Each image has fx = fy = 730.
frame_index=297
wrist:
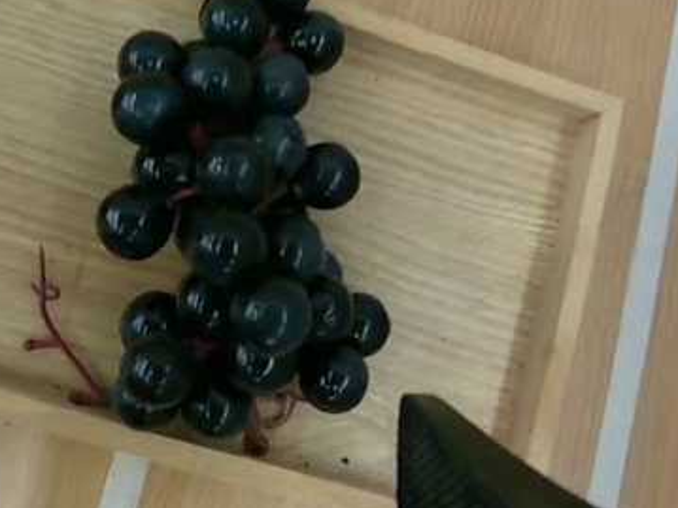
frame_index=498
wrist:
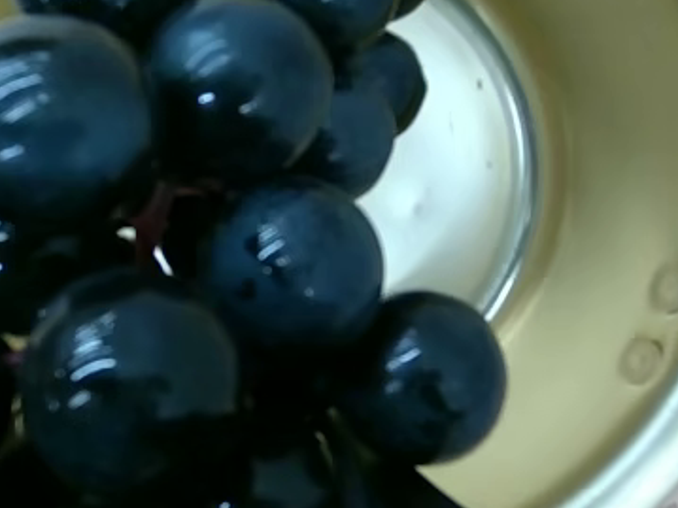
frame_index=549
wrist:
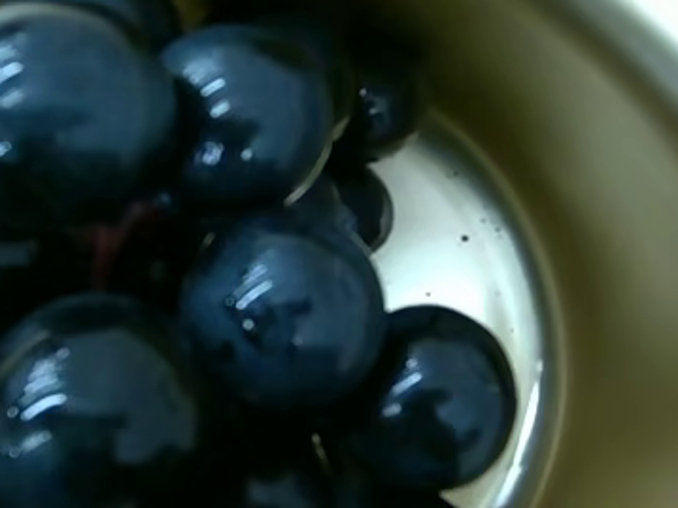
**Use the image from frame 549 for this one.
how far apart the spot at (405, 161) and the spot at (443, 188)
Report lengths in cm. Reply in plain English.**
About 0.9 cm.

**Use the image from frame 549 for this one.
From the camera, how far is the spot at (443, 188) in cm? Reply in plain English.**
13.9 cm.

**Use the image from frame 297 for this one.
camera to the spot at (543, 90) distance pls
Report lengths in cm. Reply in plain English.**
Estimated at 25.9 cm.

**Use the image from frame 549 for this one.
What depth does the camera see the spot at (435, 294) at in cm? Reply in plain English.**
The camera is 14.3 cm from the spot at (435, 294).

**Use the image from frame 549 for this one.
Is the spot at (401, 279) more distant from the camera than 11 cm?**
yes

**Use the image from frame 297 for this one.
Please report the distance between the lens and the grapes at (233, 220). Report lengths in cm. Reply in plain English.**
18.4 cm.

